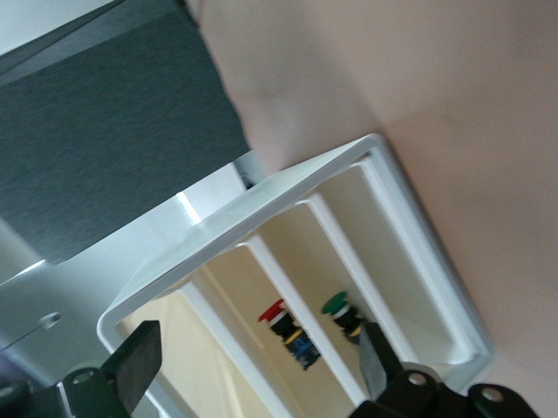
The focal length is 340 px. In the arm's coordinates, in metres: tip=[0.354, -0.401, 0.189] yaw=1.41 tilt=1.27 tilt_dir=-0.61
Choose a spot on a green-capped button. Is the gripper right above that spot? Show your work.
Green-capped button: at (342, 313)
Going straight down, the gripper lands at: (515, 145)
Gap right in the picture ~ 0.006 m, after correcting for the viewing angle (in raw pixels, the point is left of the landing spot)
Gap up in the picture ~ -0.241 m
Picture right, in the arm's axes = (cos(yaw), sin(yaw)) = (cos(1.41), sin(1.41)) = (0.160, 0.987)
Picture up, in the arm's axes = (-sin(yaw), cos(yaw)) = (-0.987, 0.160)
Move = gap right * picture right + gap up * picture up = 0.006 * (0.160, 0.987) + (-0.241) * (-0.987, 0.160) = (0.239, -0.033) m
Goal = tip + move = (0.354, -0.401) + (0.239, -0.033) = (0.593, -0.434) m
Distance to move = sqrt(0.239**2 + (-0.033)**2) = 0.241 m
Lined up (within 0.02 m)? 0.241 >= 0.02, so no
